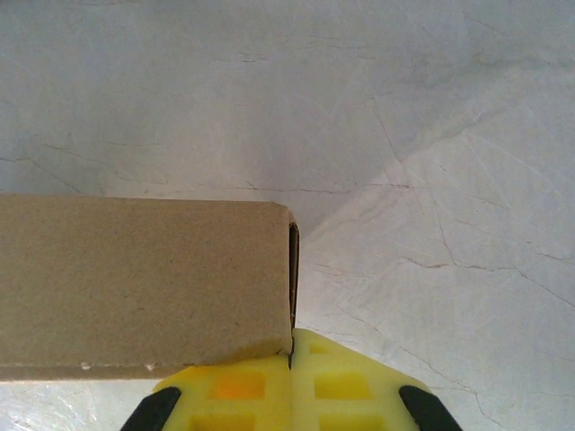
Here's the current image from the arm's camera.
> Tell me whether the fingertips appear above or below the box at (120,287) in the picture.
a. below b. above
a
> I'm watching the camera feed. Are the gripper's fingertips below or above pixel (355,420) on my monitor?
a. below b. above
b
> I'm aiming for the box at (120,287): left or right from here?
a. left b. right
a
